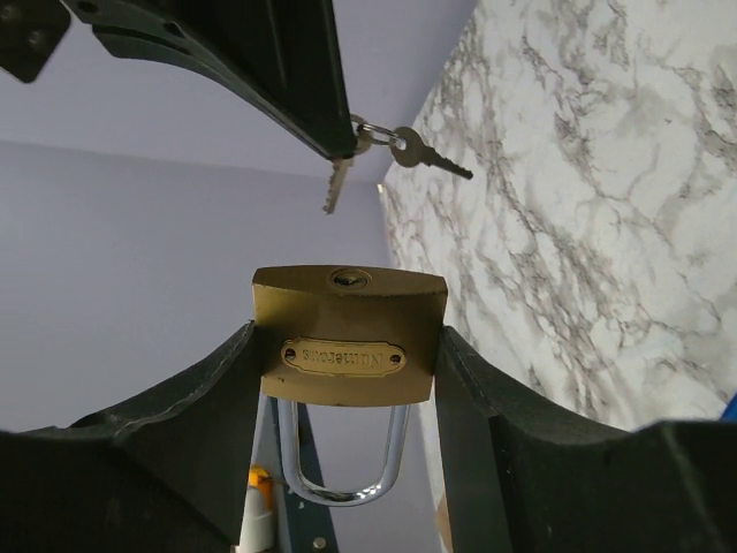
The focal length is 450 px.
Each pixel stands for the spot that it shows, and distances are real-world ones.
Euclidean pixel x=401, y=381–pixel x=98, y=309 - 78.8 cm
range to pixel x=218, y=289 - 85.1 cm
pixel x=305, y=116 distance from pixel x=473, y=275 - 54.4 cm
pixel x=294, y=273–pixel x=218, y=289 distance - 76.7 cm
depth reading for pixel x=305, y=116 - 18.5 cm
pixel x=401, y=381 distance from lens - 14.1 cm
additional distance pixel x=98, y=309 beyond pixel x=294, y=273 - 63.4 cm
pixel x=473, y=275 depth (from camera) - 69.4 cm
